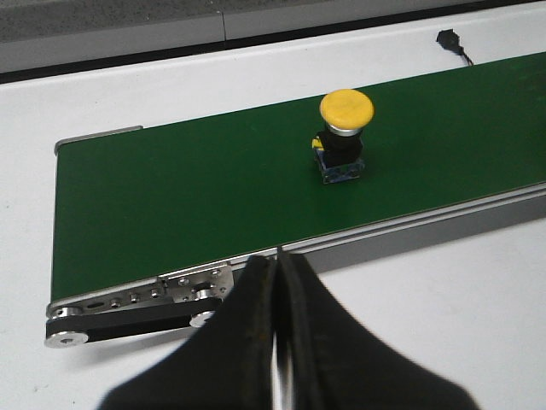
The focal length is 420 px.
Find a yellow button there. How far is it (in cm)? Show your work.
Pixel: (345, 108)
Opposite edges: (320, 109), (374, 109)
Apparent size = 374 - 320 = 54 px
Physical size ≈ 3.7 cm
Distance from the camera = focal length * physical size / apparent size = 420 * 3.7 / 54 = 28.8 cm
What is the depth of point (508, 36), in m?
0.574
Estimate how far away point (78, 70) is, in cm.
54.8
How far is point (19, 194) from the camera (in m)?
0.430
